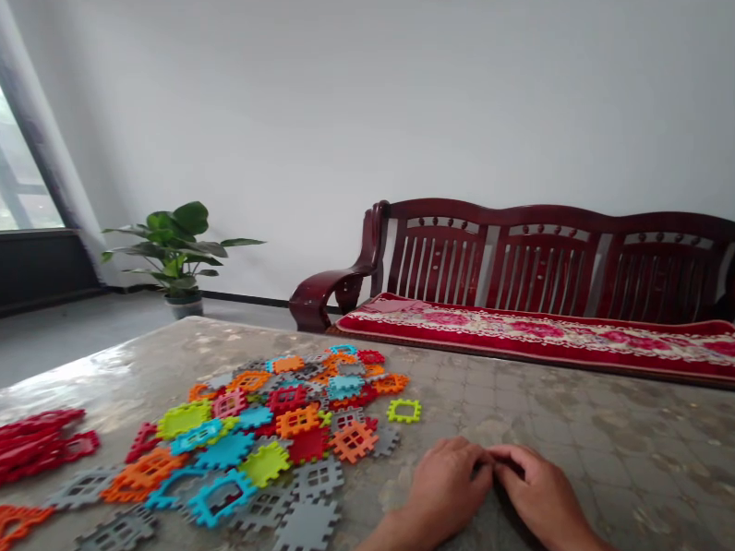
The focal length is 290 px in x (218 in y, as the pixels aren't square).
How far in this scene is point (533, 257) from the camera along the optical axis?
1235mm

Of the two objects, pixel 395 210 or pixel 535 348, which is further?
pixel 395 210

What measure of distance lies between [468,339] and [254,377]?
63.8 centimetres

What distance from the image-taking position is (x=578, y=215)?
115.2 centimetres

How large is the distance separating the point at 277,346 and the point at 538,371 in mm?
582

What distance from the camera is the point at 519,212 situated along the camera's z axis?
1233 mm

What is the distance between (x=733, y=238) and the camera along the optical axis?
3.072 ft

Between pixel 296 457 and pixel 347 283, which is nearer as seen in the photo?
pixel 296 457

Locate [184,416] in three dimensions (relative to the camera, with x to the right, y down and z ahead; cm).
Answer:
(-26.3, 27.8, 48.5)

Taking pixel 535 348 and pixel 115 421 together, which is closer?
pixel 115 421

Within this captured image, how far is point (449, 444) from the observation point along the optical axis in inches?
13.57

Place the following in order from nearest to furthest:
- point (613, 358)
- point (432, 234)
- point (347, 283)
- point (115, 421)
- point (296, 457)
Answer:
point (296, 457) → point (115, 421) → point (613, 358) → point (347, 283) → point (432, 234)

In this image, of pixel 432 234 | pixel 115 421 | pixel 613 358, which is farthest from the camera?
pixel 432 234

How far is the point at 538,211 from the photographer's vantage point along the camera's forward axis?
1.206 m

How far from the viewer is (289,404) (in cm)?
47.3

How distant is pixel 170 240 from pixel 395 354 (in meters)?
1.613

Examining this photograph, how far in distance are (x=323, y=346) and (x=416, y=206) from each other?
1045 mm

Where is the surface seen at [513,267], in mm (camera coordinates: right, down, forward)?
(690, -54, 1270)

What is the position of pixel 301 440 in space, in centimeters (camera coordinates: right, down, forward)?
(-8.5, 29.2, 40.1)

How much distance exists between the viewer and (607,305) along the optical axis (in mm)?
1142

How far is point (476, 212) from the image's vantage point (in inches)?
51.79

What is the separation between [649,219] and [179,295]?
2.511m

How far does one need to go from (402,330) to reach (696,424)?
2.471 feet
